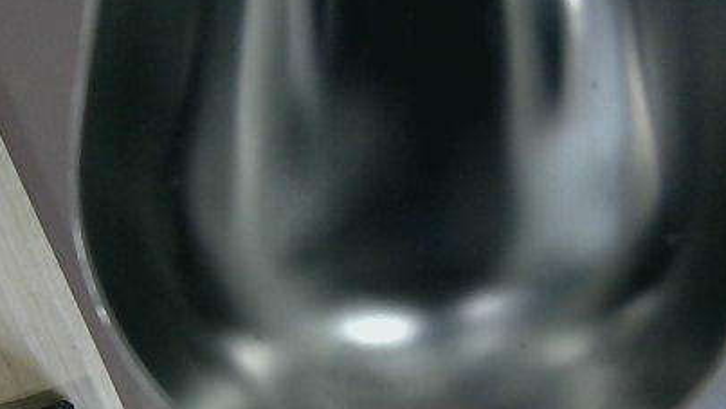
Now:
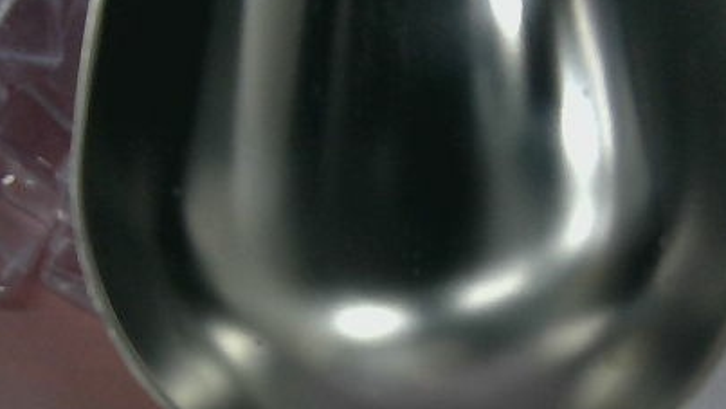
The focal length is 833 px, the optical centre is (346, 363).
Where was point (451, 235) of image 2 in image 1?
moved
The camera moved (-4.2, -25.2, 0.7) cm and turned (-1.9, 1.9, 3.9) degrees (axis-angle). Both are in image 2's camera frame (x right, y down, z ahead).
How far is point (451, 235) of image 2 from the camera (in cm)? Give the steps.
Match in image 1: it moved, so can't triangulate
Depth by eye ≈ 12.8 cm
